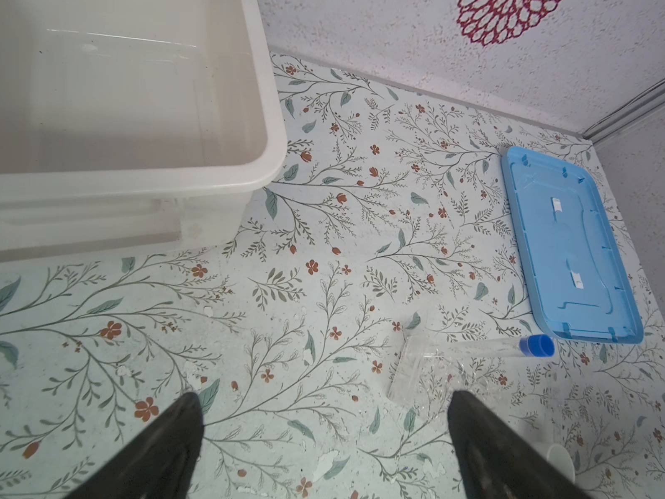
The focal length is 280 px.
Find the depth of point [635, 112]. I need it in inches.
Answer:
25.0 in
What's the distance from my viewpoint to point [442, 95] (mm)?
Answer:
574 mm
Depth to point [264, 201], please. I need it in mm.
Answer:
355 mm
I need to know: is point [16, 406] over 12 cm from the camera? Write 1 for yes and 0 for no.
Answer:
1
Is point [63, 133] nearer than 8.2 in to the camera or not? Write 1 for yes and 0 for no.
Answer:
0
